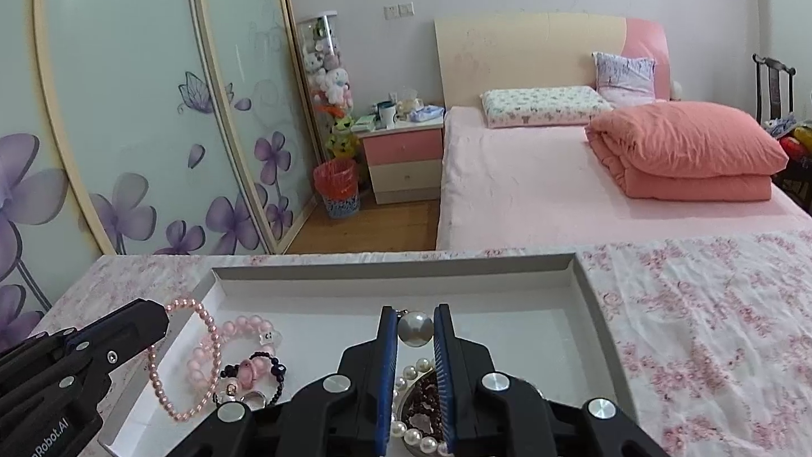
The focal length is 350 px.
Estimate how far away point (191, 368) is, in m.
0.22
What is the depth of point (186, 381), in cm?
21.6
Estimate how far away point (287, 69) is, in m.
1.84
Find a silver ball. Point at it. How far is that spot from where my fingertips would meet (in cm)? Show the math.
Where the fingertips would meet: pixel (418, 324), depth: about 12.9 cm
Silver ball: pixel (414, 327), depth: about 11.8 cm
Forward = object depth - fingertip depth = 11.8 - 12.9 = -1.1 cm
Right of the fingertips: about -0.1 cm
Down from the fingertips: about -0.2 cm
Straight-line distance = sqrt(forward^2 + right^2 + down^2) = sqrt((-1.1)^2 + (-0.1)^2 + (-0.2)^2) = 1.1 cm
